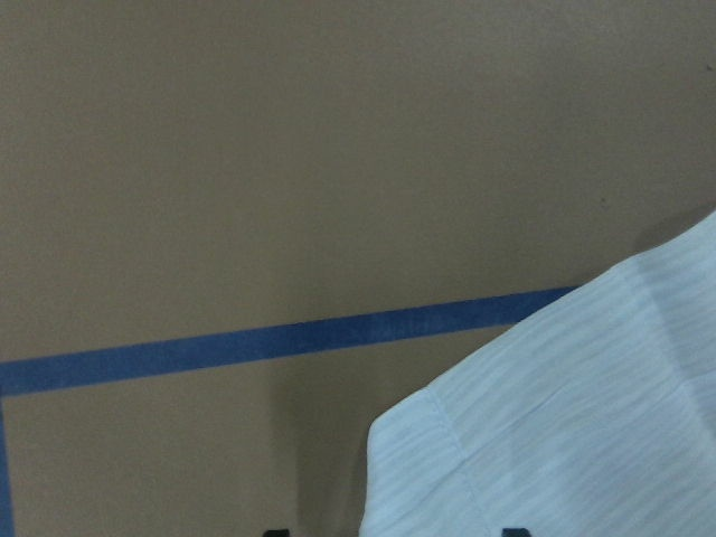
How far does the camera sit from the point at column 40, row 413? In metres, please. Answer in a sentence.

The point at column 40, row 413 sits 0.152 metres from the camera.

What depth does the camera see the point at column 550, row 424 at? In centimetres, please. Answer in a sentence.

The distance between the lens and the point at column 550, row 424 is 17.3 centimetres.

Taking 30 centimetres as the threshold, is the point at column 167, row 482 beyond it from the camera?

No.

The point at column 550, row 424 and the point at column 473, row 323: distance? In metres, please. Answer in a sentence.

The vector from the point at column 550, row 424 to the point at column 473, row 323 has a length of 0.042 metres.

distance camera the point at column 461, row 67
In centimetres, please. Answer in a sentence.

Relative to the camera, the point at column 461, row 67 sits at a depth of 17.8 centimetres.

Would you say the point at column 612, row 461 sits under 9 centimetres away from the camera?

No.

